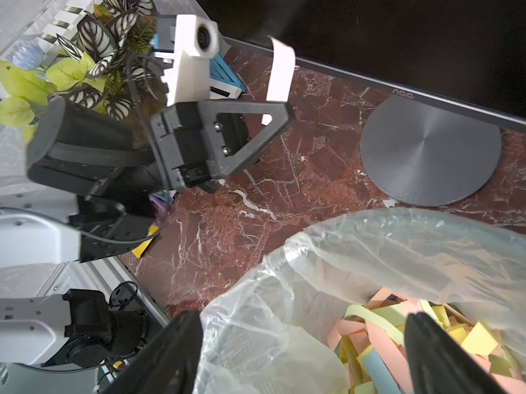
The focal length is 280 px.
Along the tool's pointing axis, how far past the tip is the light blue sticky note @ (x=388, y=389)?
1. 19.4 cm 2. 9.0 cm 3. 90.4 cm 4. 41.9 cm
2

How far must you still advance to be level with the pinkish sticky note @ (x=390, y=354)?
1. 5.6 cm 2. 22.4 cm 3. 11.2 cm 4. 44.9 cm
3

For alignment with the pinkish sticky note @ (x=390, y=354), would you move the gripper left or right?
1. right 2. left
1

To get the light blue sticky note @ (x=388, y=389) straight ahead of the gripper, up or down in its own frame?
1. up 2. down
2

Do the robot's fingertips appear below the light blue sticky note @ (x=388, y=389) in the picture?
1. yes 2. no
2

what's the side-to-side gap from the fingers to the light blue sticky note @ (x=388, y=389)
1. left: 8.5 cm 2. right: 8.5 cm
2

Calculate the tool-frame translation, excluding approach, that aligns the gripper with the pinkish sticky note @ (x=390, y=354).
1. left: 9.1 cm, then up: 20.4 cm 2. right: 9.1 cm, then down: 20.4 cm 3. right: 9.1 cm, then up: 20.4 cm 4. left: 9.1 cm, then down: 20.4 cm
2

